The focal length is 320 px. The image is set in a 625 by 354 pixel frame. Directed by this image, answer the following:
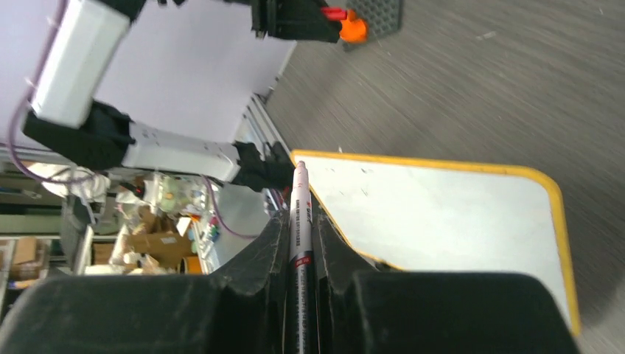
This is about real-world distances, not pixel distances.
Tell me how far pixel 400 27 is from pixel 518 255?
0.407 m

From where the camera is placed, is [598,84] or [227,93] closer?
[598,84]

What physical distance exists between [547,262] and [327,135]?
451 mm

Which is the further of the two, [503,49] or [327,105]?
[327,105]

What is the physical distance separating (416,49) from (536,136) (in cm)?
22.7

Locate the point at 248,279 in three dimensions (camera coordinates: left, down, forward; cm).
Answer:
(1.4, 2.3, 7.4)

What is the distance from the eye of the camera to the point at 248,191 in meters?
0.886

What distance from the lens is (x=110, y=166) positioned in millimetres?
480

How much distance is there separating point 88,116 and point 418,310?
0.523 m

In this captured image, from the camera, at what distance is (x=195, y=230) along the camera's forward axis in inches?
45.48

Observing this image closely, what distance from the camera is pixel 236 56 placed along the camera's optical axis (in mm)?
813

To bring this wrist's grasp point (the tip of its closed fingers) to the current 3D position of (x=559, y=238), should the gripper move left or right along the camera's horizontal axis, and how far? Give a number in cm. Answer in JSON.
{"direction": "right", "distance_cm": 18.3}

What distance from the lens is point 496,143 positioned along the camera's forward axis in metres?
0.391

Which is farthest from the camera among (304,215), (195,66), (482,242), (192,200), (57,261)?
(57,261)

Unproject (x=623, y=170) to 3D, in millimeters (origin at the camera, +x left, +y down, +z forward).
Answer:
(-299, -10, 299)

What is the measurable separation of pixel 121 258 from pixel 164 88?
2.904 metres

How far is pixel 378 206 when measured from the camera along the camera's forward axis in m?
0.366

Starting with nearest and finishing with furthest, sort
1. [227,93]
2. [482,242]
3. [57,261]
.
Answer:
1. [482,242]
2. [227,93]
3. [57,261]

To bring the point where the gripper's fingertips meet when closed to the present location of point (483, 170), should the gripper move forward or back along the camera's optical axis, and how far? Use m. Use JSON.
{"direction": "forward", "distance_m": 0.077}

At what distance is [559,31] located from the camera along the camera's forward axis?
35.0 cm

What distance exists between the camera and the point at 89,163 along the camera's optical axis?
461 millimetres

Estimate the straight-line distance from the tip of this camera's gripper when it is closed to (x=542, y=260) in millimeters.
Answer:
221

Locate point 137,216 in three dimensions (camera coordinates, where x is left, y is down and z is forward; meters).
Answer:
(2.042, 0.423, 3.783)

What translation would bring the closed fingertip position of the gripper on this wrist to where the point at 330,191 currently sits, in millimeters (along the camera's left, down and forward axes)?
(-32, -4, 273)

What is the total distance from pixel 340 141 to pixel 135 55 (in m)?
0.507

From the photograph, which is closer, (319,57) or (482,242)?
(482,242)

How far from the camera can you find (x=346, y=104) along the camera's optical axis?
608 mm
